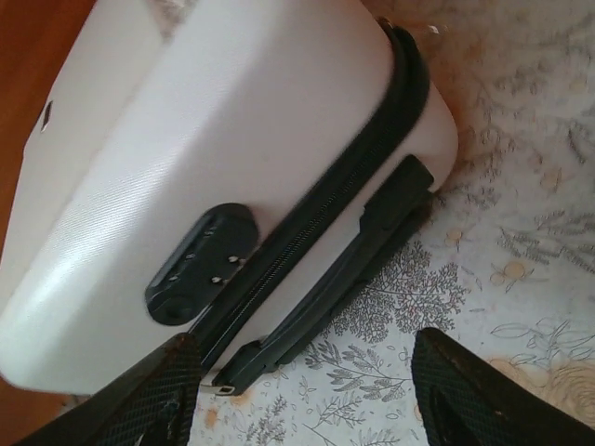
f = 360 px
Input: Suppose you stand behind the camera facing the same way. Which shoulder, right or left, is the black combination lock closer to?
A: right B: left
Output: B
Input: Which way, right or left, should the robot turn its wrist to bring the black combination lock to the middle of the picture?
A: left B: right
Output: A
